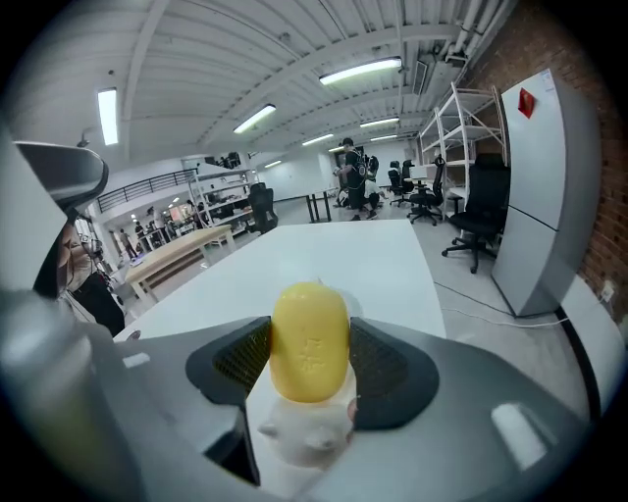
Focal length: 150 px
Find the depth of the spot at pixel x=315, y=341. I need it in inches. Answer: 3.8 in.
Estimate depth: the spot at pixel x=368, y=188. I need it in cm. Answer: 289.0 cm.
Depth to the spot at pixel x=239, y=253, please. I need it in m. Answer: 0.529 m.
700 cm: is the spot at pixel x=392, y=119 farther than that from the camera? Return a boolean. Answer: False
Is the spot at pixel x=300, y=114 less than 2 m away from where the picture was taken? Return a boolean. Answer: False
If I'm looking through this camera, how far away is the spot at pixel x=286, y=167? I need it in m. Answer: 4.838 m.
